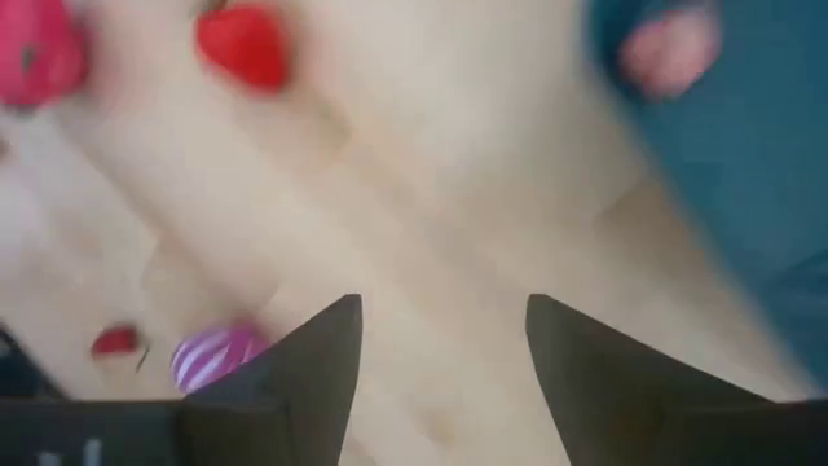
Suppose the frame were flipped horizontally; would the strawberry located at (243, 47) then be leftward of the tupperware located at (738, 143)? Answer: no
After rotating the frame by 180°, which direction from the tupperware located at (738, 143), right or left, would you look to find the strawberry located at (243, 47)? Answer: right
